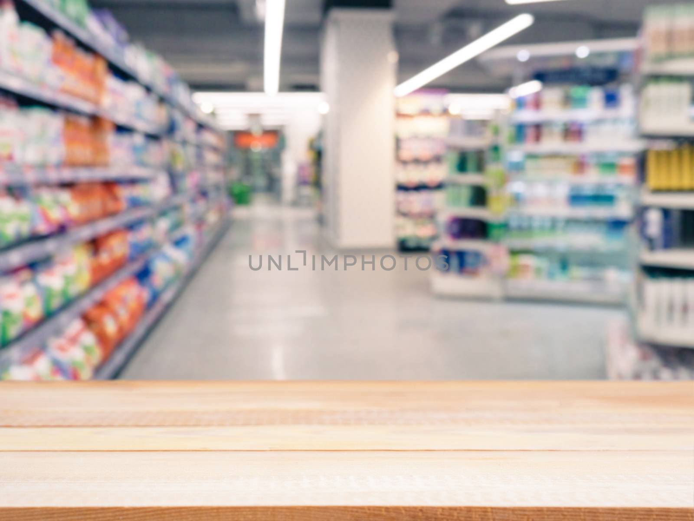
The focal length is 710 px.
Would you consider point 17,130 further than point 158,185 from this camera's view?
No

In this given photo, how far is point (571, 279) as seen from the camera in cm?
616

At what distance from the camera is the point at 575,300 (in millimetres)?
6102

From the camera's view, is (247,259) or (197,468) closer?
(197,468)

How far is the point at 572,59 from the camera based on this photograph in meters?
6.15

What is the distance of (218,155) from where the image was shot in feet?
44.3

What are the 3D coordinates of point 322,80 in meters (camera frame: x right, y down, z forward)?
(-0.41, -3.07, 12.09)

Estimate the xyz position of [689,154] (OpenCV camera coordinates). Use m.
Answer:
(1.64, -0.50, 3.38)

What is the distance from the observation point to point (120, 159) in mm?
4531

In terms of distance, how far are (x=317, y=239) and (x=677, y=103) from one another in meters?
8.81

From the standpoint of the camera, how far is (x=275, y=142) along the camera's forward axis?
34094 mm

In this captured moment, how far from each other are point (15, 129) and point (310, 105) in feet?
62.9

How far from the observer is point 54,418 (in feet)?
3.84

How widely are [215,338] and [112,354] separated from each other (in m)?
1.02

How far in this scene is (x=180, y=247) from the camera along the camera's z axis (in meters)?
7.11

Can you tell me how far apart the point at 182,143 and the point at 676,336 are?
598 centimetres

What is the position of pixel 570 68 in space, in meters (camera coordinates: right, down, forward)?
(1.97, -1.69, 6.24)

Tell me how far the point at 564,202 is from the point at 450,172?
3.42 feet

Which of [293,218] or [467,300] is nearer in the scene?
[467,300]

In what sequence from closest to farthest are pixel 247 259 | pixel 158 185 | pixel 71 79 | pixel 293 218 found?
pixel 71 79 → pixel 158 185 → pixel 247 259 → pixel 293 218

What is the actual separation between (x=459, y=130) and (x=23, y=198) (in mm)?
4283

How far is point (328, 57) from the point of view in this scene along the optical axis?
10703 mm

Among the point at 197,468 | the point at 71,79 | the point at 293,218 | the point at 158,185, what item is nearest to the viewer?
the point at 197,468
